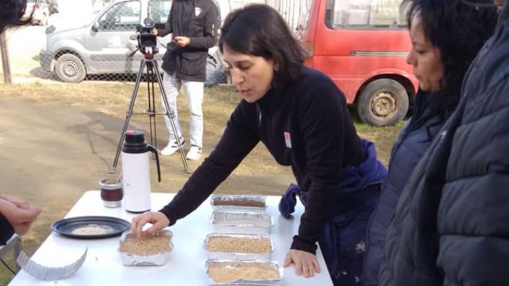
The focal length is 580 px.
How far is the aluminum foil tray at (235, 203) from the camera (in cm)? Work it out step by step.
Endpoints: (210, 202), (266, 202)
True span ~ 20.4 cm
Span in pixels = 266 - 210 = 56 px
Depth = focal length * true span / span in pixels = 580 * 20.4 / 56 = 211.3 cm
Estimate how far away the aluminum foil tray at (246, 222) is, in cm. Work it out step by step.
Endpoints: (211, 221), (273, 223)
True span ~ 20.9 cm
Span in pixels = sqrt((273 - 211)**2 + (223 - 221)**2) = 62 px
Depth = focal length * true span / span in pixels = 580 * 20.9 / 62 = 195.5 cm
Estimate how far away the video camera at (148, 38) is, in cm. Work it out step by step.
Endpoints: (146, 17), (149, 55)
True span ~ 31.1 cm
Span in pixels = sqrt((149 - 146)**2 + (55 - 17)**2) = 38 px
Depth = focal length * true span / span in pixels = 580 * 31.1 / 38 = 474.7 cm
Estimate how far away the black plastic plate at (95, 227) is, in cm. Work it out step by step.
Endpoints: (51, 227), (130, 227)
True span ~ 26.3 cm
Span in pixels = 130 - 51 = 79 px
Depth = focal length * true span / span in pixels = 580 * 26.3 / 79 = 193.1 cm
